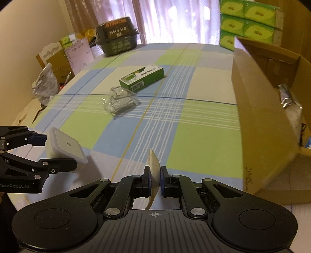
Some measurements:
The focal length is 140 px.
Could you figure out which of the spot at pixel (247, 125) and the spot at pixel (37, 87) is farther away?
Answer: the spot at pixel (37, 87)
Where along the depth axis is the pale spoon located at (152, 165), counting from the camera? No need to be exact. Write numbers in words.
Answer: five inches
How far away from the viewer does the open cardboard box located at (260, 116) sit? No need to be exact. Write numbers in words.
Answer: five inches
